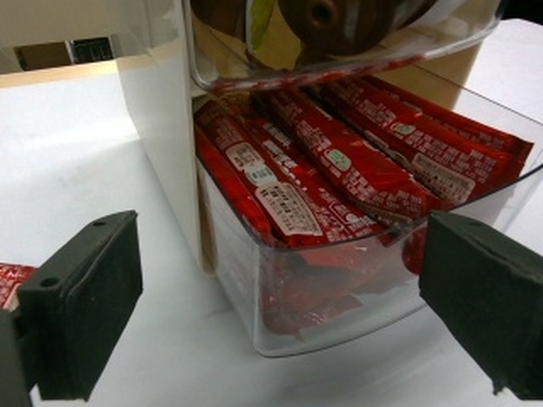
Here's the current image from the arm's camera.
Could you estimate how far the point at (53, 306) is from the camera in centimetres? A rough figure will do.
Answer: Estimated at 6 centimeters.
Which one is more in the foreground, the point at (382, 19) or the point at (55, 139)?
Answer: The point at (382, 19) is nearer the lens.
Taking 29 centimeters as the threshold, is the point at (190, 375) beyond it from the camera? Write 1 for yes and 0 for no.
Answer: 0
